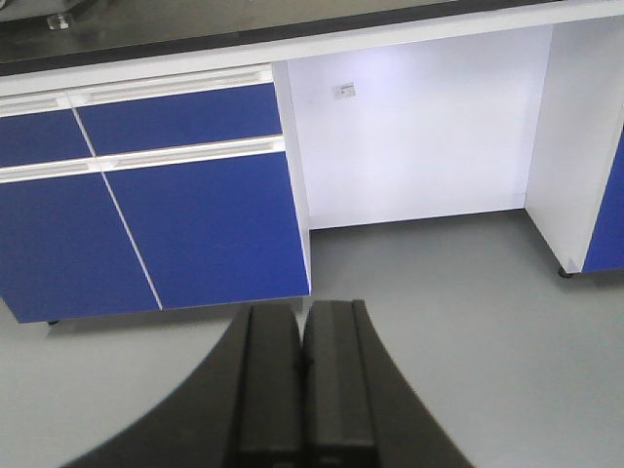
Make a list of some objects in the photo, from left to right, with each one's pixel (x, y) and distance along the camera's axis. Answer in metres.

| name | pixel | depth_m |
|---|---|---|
| blue cabinet | [51, 136] | 0.969 |
| blue cabinet | [66, 251] | 1.150 |
| blue cabinet | [221, 230] | 1.110 |
| blue cabinet | [244, 111] | 0.934 |
| white electrical outlet | [347, 90] | 1.259 |

